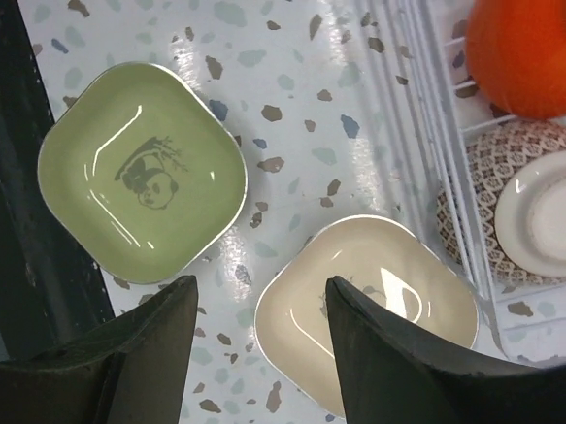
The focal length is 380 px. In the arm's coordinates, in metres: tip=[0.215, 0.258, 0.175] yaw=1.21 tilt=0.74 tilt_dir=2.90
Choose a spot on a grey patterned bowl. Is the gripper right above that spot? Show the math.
Grey patterned bowl: at (488, 166)
Spot straight below the gripper: (282, 232)
Error right in the picture ≈ 0.132 m
Error up in the picture ≈ 0.051 m
Picture right, in the arm's axes = (cos(yaw), sin(yaw)) = (cos(1.21), sin(1.21)) = (0.353, 0.936)
Picture up, in the arm's axes = (-sin(yaw), cos(yaw)) = (-0.936, 0.353)
Move = error right × picture right + error up × picture up = 0.132 × (0.353, 0.936) + 0.051 × (-0.936, 0.353) = (-0.001, 0.142) m
New position = tip + move = (0.215, 0.258) + (-0.001, 0.142) = (0.214, 0.400) m
Length of the move = √((-0.001)² + 0.142²) = 0.142 m
Lined up (within 0.02 m)? 0.142 ≥ 0.02, so no
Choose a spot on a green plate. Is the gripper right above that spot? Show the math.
Green plate: at (143, 184)
Spot straight below the gripper: (282, 232)
Error right in the picture ≈ -0.116 m
Error up in the picture ≈ 0.038 m
Picture right, in the arm's axes = (cos(yaw), sin(yaw)) = (cos(1.21), sin(1.21)) = (0.353, 0.936)
Picture up, in the arm's axes = (-sin(yaw), cos(yaw)) = (-0.936, 0.353)
Move = error right × picture right + error up × picture up = -0.116 × (0.353, 0.936) + 0.038 × (-0.936, 0.353) = (-0.077, -0.095) m
New position = tip + move = (0.215, 0.258) + (-0.077, -0.095) = (0.138, 0.163) m
Length of the move = √((-0.077)² + (-0.095)²) = 0.122 m
Lined up (within 0.02 m)? 0.122 ≥ 0.02, so no
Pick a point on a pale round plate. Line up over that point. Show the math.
Pale round plate: at (537, 210)
Spot straight below the gripper: (282, 232)
Error right in the picture ≈ 0.150 m
Error up in the picture ≈ 0.025 m
Picture right, in the arm's axes = (cos(yaw), sin(yaw)) = (cos(1.21), sin(1.21)) = (0.353, 0.936)
Picture up, in the arm's axes = (-sin(yaw), cos(yaw)) = (-0.936, 0.353)
Move = error right × picture right + error up × picture up = 0.150 × (0.353, 0.936) + 0.025 × (-0.936, 0.353) = (0.030, 0.149) m
New position = tip + move = (0.215, 0.258) + (0.030, 0.149) = (0.245, 0.407) m
Length of the move = √(0.030² + 0.149²) = 0.152 m
Lined up before the move (within 0.02 m)? 0.152 ≥ 0.02, so no
